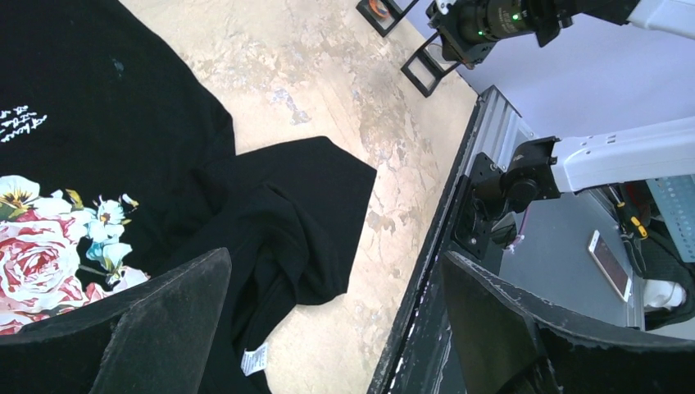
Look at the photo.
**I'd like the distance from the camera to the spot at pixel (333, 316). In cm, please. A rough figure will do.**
About 41 cm.

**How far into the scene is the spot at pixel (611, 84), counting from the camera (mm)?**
About 650 mm.

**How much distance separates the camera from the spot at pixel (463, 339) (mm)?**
About 117 mm.

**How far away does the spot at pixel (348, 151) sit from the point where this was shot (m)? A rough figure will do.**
About 0.49 m.

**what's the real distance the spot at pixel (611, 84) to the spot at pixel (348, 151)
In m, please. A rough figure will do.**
About 0.53 m.

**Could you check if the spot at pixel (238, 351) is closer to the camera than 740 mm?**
Yes.

